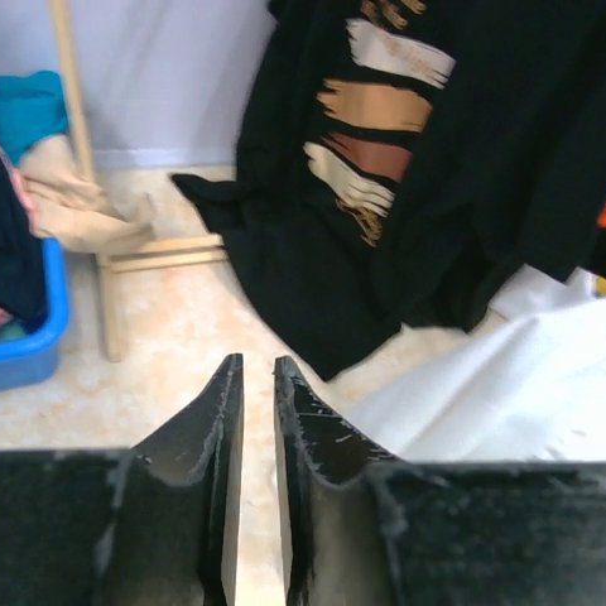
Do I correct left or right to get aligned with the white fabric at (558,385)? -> Right
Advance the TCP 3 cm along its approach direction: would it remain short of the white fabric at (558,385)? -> No
